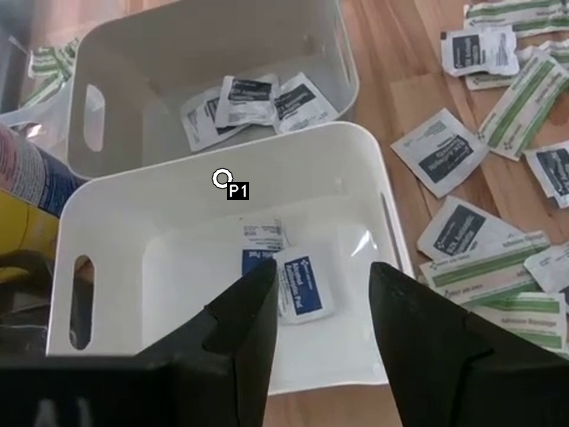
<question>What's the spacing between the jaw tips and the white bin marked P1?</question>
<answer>My estimate: 15.8 centimeters.</answer>
